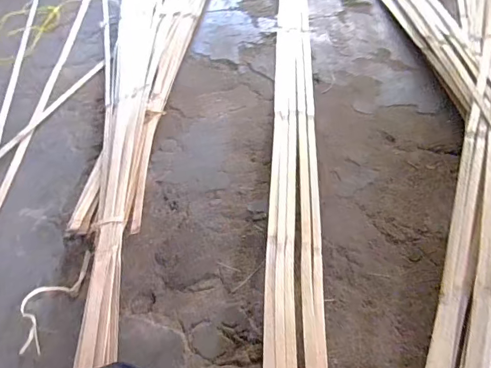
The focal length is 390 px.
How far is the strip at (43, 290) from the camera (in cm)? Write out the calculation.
Endpoints: (87, 249), (22, 354)
Actual span: about 24.0 cm
Span in pixels = sqrt((87 - 22)^2 + (354 - 249)^2) = 123 px
Depth = focal length * actual span / span in pixels = 390 * 24.0 / 123 = 76.1 cm
